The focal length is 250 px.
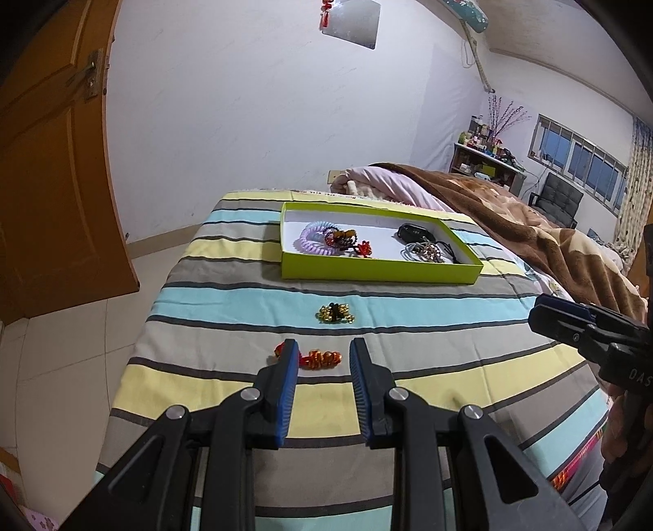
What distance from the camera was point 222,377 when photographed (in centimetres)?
17.3

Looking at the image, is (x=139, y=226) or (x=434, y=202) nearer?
(x=434, y=202)

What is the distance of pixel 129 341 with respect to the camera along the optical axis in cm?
68.4

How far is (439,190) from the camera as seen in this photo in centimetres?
71.8

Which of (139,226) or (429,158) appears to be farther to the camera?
(429,158)

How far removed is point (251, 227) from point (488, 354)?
14.02 inches

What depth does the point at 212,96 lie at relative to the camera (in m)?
0.85

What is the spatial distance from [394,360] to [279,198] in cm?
37.3

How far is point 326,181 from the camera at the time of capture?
1.51 m

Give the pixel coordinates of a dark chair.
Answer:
[561, 200]

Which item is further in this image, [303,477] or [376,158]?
[376,158]

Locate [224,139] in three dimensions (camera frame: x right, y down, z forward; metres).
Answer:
(-0.482, -0.694, 1.020)

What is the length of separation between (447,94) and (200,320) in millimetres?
2455

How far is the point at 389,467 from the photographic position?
132mm

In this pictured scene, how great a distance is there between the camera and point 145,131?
773 millimetres

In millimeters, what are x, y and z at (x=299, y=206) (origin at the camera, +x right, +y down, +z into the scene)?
(-36, -115, 377)

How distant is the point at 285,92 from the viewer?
1017 mm

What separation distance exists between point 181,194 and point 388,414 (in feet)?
4.33
